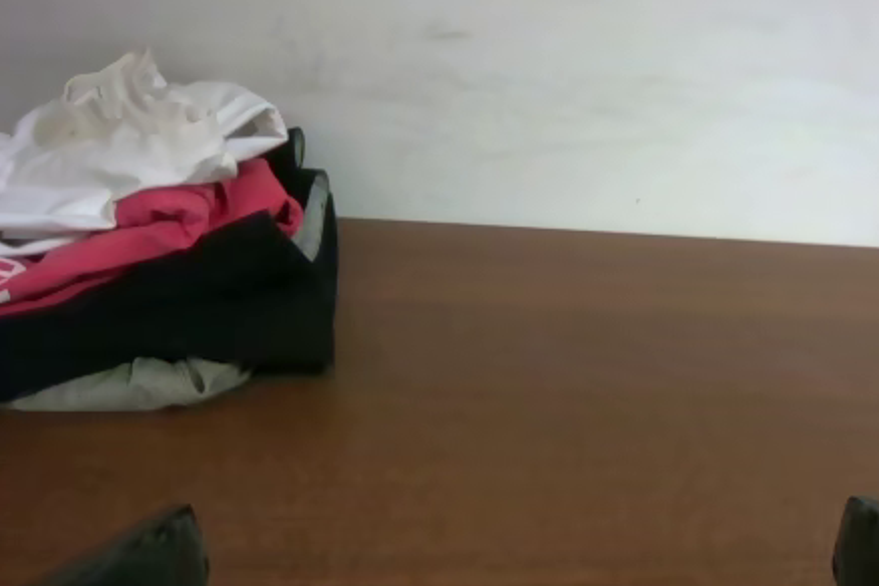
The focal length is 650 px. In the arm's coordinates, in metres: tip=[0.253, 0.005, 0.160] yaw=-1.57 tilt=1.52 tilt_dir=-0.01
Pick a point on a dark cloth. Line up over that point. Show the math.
Dark cloth: pixel (231, 302)
Going straight down, the gripper lands: below the picture
Gap right in the picture ≈ -0.166 m
Gap up in the picture ≈ 0.273 m
Picture right, in the arm's axes = (cos(yaw), sin(yaw)) = (cos(-1.57), sin(-1.57)) = (0.001, -1.000)
Picture up, in the arm's axes = (-sin(yaw), cos(yaw)) = (1.000, 0.001)
Move = gap right × picture right + gap up × picture up = -0.166 × (0.001, -1.000) + 0.273 × (1.000, 0.001) = (0.273, 0.166) m
New position = tip + move = (0.253, 0.005) + (0.273, 0.166) = (0.526, 0.171) m
Length of the move = √(0.273² + 0.166²) = 0.320 m
Already lined up (within 0.02 m)? 0.320 ≥ 0.02, so no
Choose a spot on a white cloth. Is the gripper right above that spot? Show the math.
White cloth: pixel (9, 193)
Going straight down, the gripper lands: below the picture
Gap right in the picture ≈ -0.303 m
Gap up in the picture ≈ 0.300 m
Picture right, in the arm's axes = (cos(yaw), sin(yaw)) = (cos(-1.57), sin(-1.57)) = (0.001, -1.000)
Picture up, in the arm's axes = (-sin(yaw), cos(yaw)) = (1.000, 0.001)
Move = gap right × picture right + gap up × picture up = -0.303 × (0.001, -1.000) + 0.300 × (1.000, 0.001) = (0.300, 0.303) m
New position = tip + move = (0.253, 0.005) + (0.300, 0.303) = (0.553, 0.308) m
Length of the move = √(0.300² + 0.303²) = 0.426 m
Lined up (within 0.02 m)? 0.426 ≥ 0.02, so no
